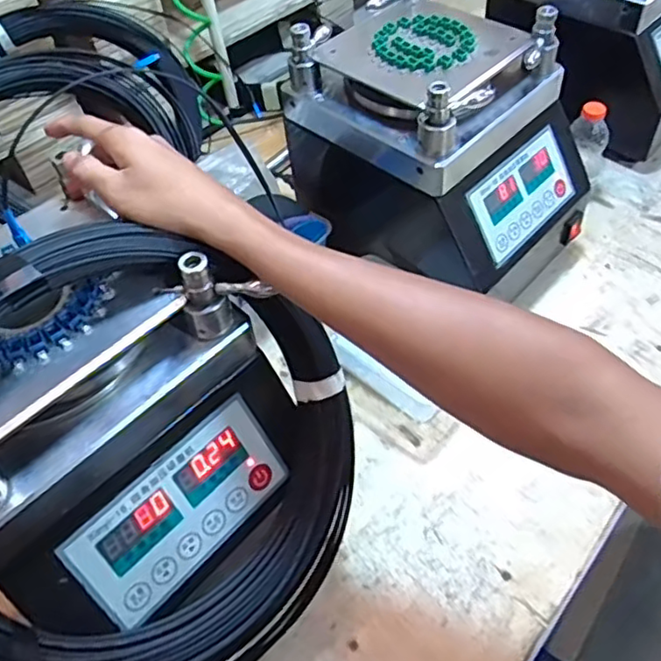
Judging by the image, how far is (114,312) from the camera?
0.42m

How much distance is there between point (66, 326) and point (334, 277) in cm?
18.0

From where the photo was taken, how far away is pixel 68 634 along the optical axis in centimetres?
42.9

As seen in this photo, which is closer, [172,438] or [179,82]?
[172,438]

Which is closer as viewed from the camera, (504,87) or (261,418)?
(261,418)

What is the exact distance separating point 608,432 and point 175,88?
72.2 centimetres

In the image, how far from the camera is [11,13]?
2.402 feet

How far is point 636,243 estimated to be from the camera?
785 mm

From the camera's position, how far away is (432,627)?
562 millimetres

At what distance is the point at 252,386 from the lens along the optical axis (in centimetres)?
49.2

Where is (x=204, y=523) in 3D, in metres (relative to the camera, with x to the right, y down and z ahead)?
(-0.092, 0.137, 0.486)

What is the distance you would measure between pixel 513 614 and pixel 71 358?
0.41 metres

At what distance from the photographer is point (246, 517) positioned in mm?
503

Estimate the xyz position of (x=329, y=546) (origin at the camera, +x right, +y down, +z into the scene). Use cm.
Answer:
(0.0, 15.6, 49.7)

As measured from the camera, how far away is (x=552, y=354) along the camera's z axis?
0.34 metres

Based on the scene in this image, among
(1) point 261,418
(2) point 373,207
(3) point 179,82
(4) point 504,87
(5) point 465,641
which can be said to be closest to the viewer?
(1) point 261,418

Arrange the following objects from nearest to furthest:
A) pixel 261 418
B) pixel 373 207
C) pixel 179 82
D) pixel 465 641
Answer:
pixel 261 418
pixel 465 641
pixel 373 207
pixel 179 82

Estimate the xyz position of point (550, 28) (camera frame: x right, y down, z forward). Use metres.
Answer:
(0.220, -0.302, 0.579)

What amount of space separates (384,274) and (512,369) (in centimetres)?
9.2

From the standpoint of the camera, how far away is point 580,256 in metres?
0.78

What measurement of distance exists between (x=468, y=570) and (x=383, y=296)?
31.8 centimetres

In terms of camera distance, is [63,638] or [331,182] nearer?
[63,638]

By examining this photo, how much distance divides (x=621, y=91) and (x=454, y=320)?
638 mm
